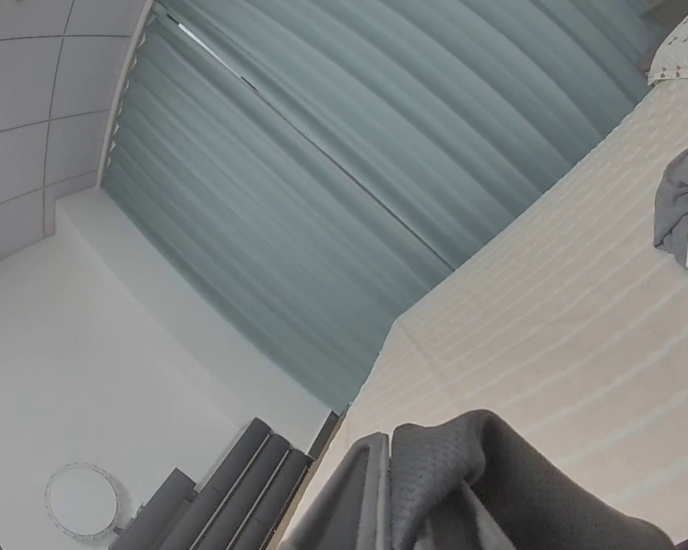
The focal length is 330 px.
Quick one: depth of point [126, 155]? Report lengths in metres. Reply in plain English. Maybe 2.38 m.
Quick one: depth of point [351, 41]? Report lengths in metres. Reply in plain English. Maybe 1.42 m.
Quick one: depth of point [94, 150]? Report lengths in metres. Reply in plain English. Maybe 2.34 m.
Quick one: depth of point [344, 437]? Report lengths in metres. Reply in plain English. Maybe 1.04 m.
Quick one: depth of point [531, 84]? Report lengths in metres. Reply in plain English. Maybe 1.19 m.
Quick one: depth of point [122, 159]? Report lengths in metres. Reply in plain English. Maybe 2.41 m.
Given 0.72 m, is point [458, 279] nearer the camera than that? No
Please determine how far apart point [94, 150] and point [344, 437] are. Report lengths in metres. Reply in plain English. The distance is about 2.88 m.
